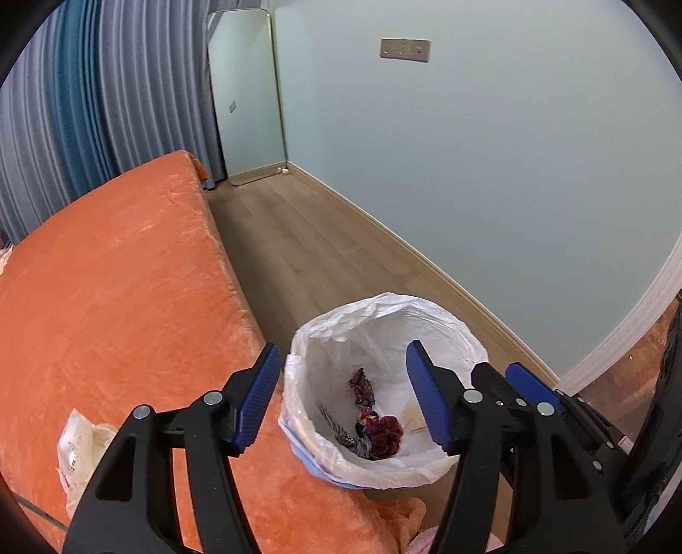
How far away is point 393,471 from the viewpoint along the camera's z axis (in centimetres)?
20.8

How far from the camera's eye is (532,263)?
69.6 cm

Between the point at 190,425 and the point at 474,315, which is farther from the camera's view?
the point at 474,315

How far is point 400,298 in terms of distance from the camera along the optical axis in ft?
1.196

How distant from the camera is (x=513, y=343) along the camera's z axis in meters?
0.829

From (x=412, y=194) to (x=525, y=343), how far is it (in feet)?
2.520

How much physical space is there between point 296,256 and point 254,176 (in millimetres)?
1065

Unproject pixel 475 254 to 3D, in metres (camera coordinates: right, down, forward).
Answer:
(0.503, -0.085, 0.894)

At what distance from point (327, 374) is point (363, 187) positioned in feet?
3.654

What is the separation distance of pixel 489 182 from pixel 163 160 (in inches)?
56.41

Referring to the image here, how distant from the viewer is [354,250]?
126.9 cm

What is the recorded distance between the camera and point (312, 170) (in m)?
1.688

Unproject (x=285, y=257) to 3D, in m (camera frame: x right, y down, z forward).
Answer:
(-0.266, -0.092, 1.227)

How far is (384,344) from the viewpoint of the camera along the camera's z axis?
16.27 inches

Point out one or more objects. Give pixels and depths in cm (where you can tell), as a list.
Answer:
- white plastic wrapper (83, 448)
- leopard-print cloth (345, 439)
- standing mirror (245, 90)
- dark red scrunchie (384, 431): 38.1 cm
- white bag (443, 324): 35.0 cm
- orange bed (107, 290)

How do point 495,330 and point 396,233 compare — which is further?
point 396,233

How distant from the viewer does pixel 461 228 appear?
0.909 m
